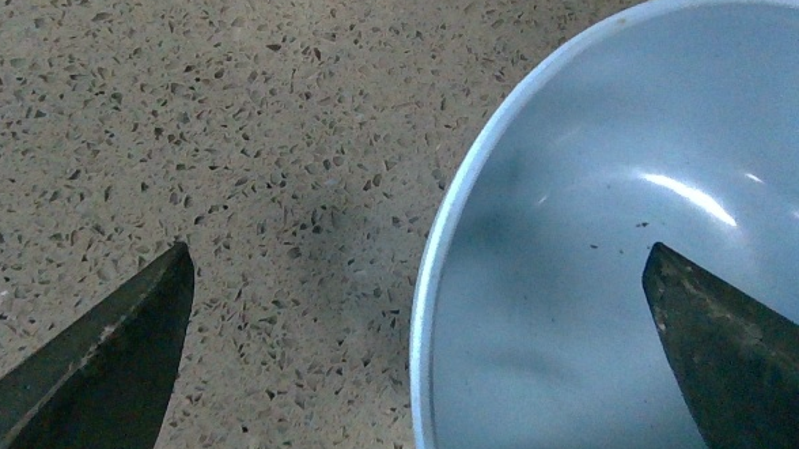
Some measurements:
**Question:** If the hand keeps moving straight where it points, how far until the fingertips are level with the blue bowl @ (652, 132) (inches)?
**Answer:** 1.8

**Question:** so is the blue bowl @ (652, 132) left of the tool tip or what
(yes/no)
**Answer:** no

